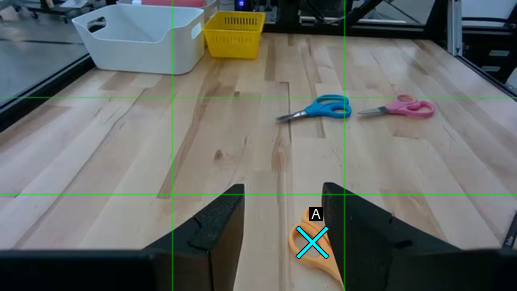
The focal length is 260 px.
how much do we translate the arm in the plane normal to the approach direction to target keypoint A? 33 millimeters right, 95 millimeters down
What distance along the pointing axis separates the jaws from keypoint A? 85 millimeters
